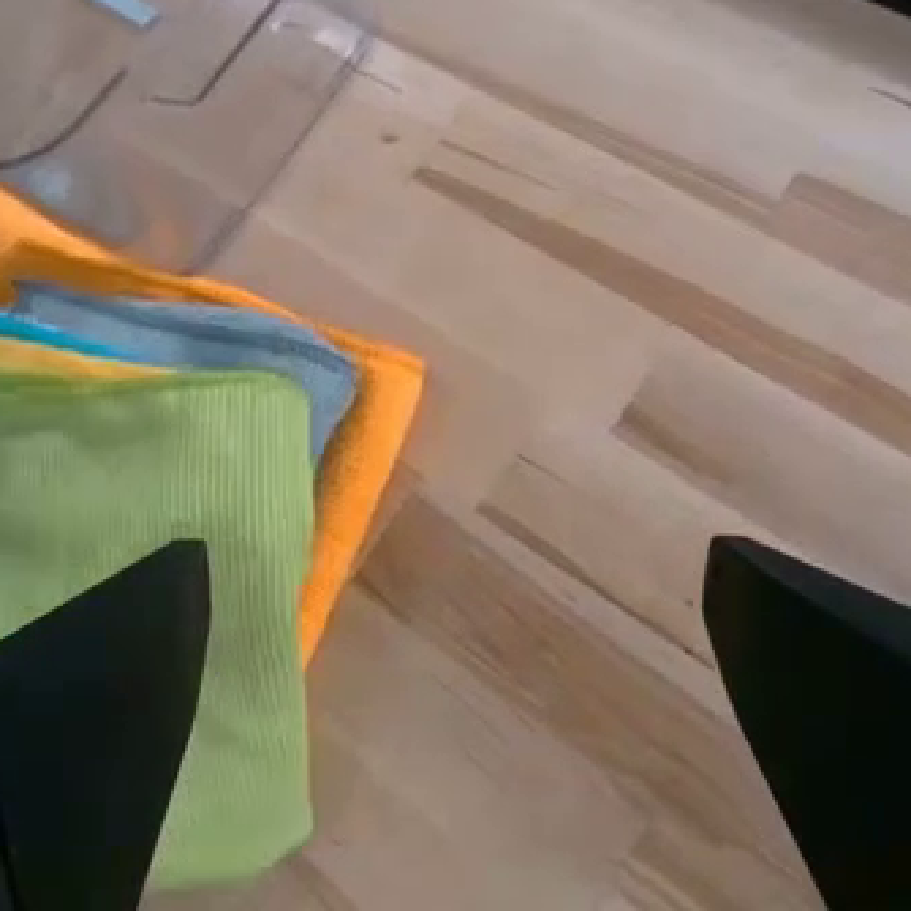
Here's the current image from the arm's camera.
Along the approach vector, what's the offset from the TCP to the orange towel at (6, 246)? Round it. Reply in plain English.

That'd be 23 cm.

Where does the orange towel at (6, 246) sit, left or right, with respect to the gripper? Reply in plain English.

The answer is left.

